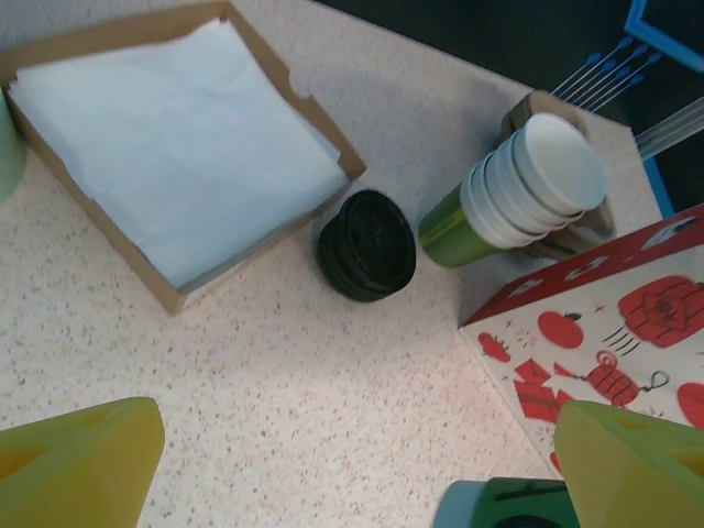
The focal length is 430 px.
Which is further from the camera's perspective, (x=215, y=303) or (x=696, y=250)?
(x=215, y=303)

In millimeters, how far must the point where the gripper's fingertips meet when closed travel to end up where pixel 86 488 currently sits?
51

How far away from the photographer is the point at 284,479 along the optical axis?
0.329 meters

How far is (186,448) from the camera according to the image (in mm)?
307

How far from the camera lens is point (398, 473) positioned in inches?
14.62

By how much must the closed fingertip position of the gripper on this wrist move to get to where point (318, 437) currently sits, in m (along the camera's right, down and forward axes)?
(-0.029, 0.109, 0.259)

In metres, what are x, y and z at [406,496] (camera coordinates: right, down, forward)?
(0.047, 0.201, 0.367)

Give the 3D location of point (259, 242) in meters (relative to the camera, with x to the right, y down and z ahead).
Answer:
(-0.078, -0.018, 0.362)

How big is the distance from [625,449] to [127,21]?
42.9cm

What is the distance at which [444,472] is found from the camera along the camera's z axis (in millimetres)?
391

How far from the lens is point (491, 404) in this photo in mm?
442

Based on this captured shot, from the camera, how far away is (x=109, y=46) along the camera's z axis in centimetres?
35.3

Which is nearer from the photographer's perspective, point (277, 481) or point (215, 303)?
point (277, 481)

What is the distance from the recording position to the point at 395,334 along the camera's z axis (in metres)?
0.420

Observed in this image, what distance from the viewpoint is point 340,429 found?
0.362 meters

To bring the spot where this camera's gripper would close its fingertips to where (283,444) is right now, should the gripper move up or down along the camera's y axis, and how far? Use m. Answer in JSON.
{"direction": "down", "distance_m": 0.109}

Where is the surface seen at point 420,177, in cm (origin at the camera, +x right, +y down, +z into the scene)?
(8.3, -10.3, 51.5)

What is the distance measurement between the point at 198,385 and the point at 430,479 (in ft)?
0.724

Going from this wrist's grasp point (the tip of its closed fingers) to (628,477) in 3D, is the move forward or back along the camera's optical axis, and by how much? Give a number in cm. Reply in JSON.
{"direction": "back", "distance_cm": 2.3}

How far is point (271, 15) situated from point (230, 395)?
427 millimetres

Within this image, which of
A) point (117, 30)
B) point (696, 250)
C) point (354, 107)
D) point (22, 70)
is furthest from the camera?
point (354, 107)

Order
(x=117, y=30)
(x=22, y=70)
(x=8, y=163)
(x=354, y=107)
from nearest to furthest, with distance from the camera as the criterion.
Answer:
(x=8, y=163)
(x=22, y=70)
(x=117, y=30)
(x=354, y=107)

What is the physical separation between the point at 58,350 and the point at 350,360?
0.737 ft

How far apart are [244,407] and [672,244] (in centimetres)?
33.4

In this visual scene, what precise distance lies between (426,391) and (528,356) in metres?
0.102

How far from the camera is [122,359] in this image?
1.015ft

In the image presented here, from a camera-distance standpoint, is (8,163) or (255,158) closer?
(8,163)
